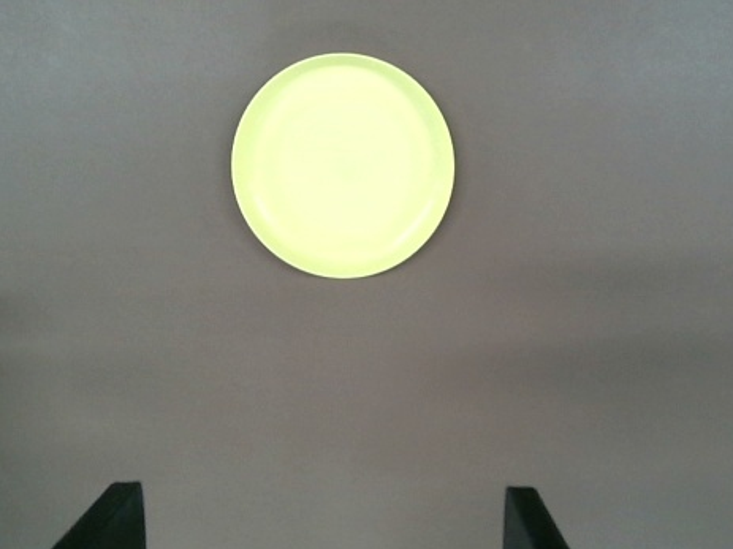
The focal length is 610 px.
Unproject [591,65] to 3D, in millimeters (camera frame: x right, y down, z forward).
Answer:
(189, -176, 512)

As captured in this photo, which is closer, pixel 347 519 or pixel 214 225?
pixel 214 225

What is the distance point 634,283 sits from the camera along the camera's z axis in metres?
0.55

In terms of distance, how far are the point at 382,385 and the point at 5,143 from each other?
1.291 feet

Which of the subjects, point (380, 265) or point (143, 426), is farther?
point (143, 426)

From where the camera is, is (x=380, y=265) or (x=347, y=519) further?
(x=347, y=519)

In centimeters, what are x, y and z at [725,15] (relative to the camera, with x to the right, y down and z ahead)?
(29.8, -21.6, 50.3)

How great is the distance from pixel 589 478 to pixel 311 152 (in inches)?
16.14

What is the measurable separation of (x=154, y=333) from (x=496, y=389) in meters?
0.32

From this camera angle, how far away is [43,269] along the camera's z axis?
0.55 meters

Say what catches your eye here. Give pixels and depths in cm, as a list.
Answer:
- yellow plate [342,163]: 52.3 cm

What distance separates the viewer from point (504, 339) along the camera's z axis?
1.850 feet

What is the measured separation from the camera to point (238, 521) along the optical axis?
1.982 ft

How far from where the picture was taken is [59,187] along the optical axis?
21.01 inches

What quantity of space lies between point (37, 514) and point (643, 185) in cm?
65.6

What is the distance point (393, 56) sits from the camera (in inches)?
20.10

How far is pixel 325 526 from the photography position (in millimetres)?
604

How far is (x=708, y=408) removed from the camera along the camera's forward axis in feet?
1.90
